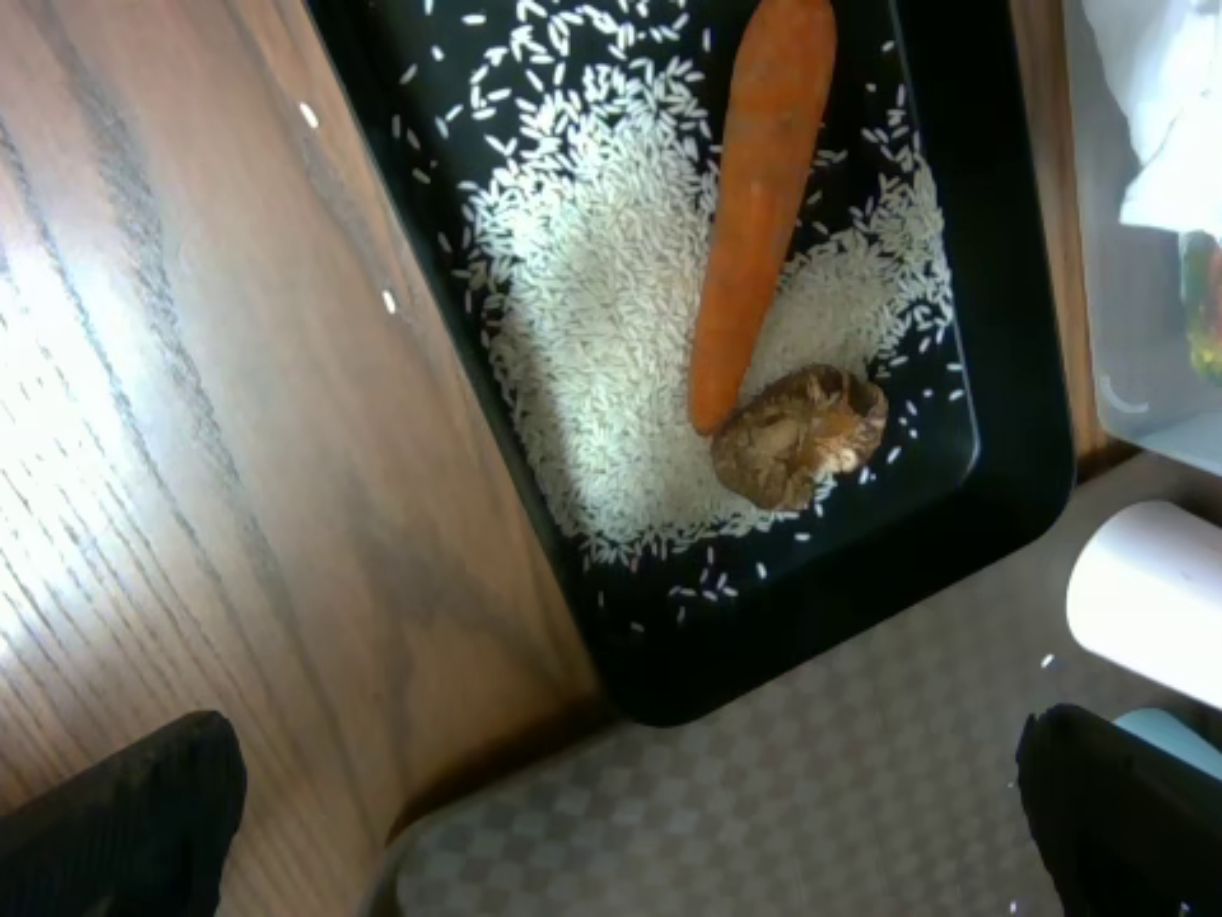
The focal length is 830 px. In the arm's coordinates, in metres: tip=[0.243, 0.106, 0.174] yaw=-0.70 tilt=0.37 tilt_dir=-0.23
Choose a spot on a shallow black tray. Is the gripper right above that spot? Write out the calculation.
Shallow black tray: pixel (971, 497)
Spot straight below the gripper: (442, 407)
Error right in the picture ≈ 0.203 m
Error up in the picture ≈ -0.047 m
Picture right, in the arm's axes = (cos(yaw), sin(yaw)) = (cos(-0.70), sin(-0.70)) = (0.765, -0.644)
Picture up, in the arm's axes = (-sin(yaw), cos(yaw)) = (0.644, 0.765)
Move = error right × picture right + error up × picture up = 0.203 × (0.765, -0.644) + (-0.047) × (0.644, 0.765) = (0.125, -0.167) m
New position = tip + move = (0.243, 0.106) + (0.125, -0.167) = (0.368, -0.061) m
Length of the move = √(0.125² + (-0.167)²) = 0.209 m
Lined up (within 0.02 m)? 0.209 ≥ 0.02, so no
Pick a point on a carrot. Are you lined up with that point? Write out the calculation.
Carrot: pixel (790, 39)
Spot straight below the gripper: (442, 407)
Error right in the picture ≈ 0.099 m
Error up in the picture ≈ 0.109 m
Picture right, in the arm's axes = (cos(yaw), sin(yaw)) = (cos(-0.70), sin(-0.70)) = (0.765, -0.644)
Picture up, in the arm's axes = (-sin(yaw), cos(yaw)) = (0.644, 0.765)
Move = error right × picture right + error up × picture up = 0.099 × (0.765, -0.644) + 0.109 × (0.644, 0.765) = (0.146, 0.020) m
New position = tip + move = (0.243, 0.106) + (0.146, 0.020) = (0.389, 0.126) m
Length of the move = √(0.146² + 0.020²) = 0.147 m
Lined up (within 0.02 m)? 0.147 ≥ 0.02, so no
